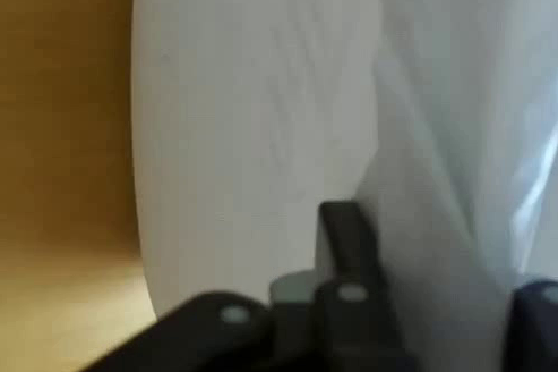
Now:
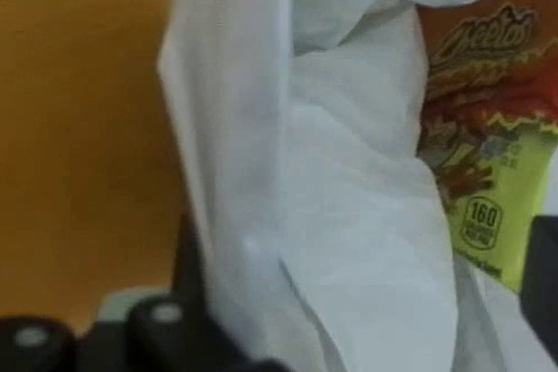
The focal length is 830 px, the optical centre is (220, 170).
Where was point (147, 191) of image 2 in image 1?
[130, 226]
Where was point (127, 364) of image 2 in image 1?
on the gripper
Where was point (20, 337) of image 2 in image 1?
on the gripper
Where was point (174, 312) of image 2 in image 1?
on the gripper
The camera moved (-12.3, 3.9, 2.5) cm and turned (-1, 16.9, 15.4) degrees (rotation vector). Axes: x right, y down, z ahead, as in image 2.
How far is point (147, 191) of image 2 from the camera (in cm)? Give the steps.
Same point in image 1: (130, 226)
Lens distortion: small
Without the rotation = (130, 226) rotated by (1, -16.9, -15.4) degrees = (-112, 273)
Parallax in x = -112 - 147 = -259 px
Pixels from centre = -112 - 220 = -332 px
Depth = (focal length · move right - pixels from centre · move ahead) / parallax = (830 · (-12.3) - (-332) · 2.5) / (-259) = (-10209 - (-830)) / (-259) = -9379 / (-259) = 36.2 cm
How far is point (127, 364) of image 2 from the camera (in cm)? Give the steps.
Same point in image 1: it moves with the camera, so can't triangulate
Estimated depth ≈ 11.8 cm
